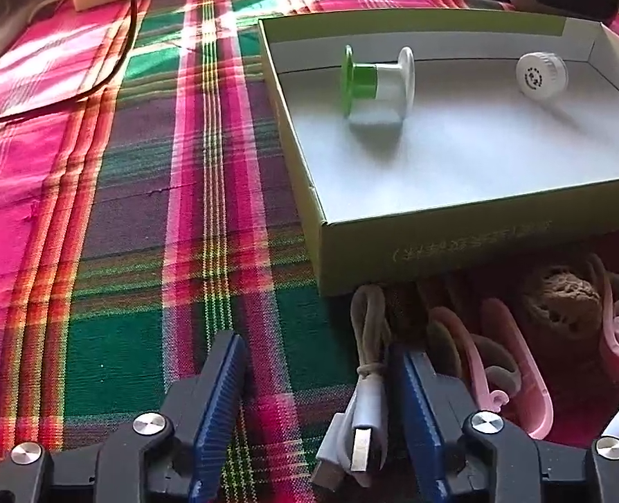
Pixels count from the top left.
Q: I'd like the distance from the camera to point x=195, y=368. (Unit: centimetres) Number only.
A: 12.6
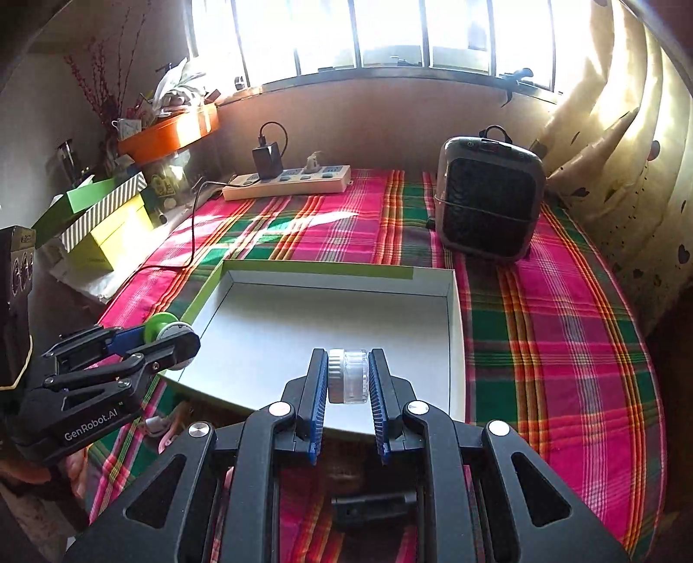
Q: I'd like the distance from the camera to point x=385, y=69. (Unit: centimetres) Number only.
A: 39.2
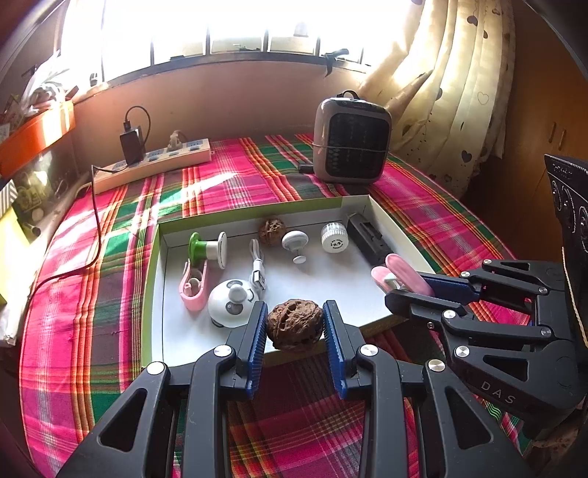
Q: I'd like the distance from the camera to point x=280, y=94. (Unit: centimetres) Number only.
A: 47.2
